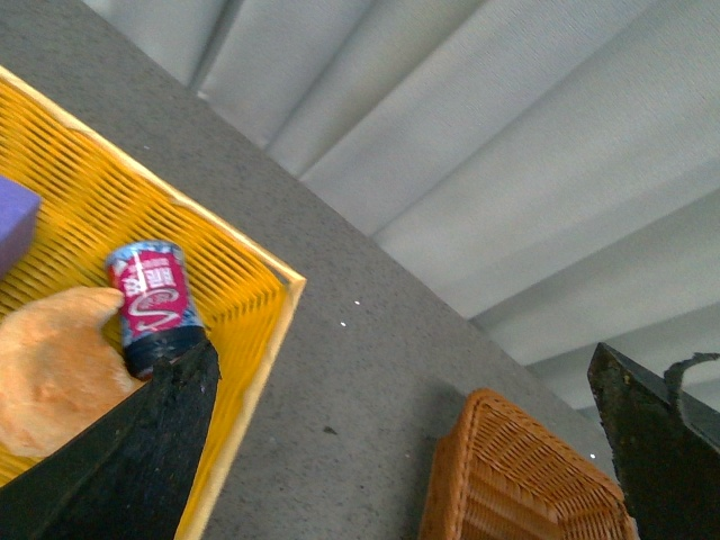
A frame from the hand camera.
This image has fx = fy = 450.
How far does the small can lie from the point of view of this shot (centimetres)? Use a full sentence. Answer: The camera sees the small can at a depth of 26.5 cm.
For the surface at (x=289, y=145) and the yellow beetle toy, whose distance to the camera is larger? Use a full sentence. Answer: I can't tell, because I don't see any yellow beetle toy.
